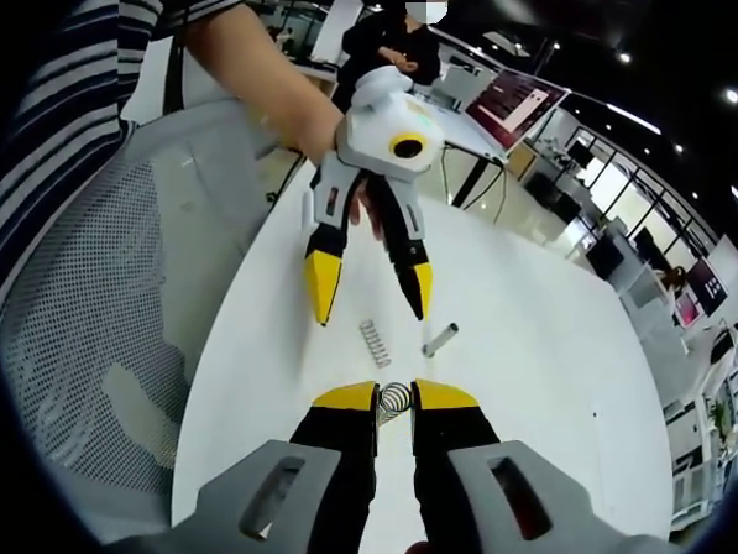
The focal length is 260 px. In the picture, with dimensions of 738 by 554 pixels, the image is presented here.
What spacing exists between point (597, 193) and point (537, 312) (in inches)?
222.92

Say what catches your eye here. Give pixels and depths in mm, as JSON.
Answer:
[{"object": "spring", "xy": [396, 400], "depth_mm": 118}]

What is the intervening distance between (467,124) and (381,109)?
0.657 m

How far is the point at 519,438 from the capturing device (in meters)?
0.238

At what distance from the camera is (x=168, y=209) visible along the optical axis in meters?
0.199

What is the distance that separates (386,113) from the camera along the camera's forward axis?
16.0 centimetres

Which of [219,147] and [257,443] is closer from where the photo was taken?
[257,443]

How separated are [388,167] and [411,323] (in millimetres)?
186

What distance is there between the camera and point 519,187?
4.104 meters

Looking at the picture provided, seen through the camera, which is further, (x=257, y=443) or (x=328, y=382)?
(x=328, y=382)

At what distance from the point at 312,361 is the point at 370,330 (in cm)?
7.6

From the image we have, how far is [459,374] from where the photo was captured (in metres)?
0.283

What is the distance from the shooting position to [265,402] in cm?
19.8

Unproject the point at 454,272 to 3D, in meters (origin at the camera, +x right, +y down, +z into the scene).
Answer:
(0.138, -0.007, 0.410)

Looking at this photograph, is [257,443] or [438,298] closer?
[257,443]

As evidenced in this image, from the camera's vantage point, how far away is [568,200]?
3.701 metres

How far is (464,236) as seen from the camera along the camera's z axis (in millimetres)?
502

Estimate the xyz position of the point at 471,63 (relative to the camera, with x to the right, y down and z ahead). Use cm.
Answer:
(194.3, -421.1, 359.3)
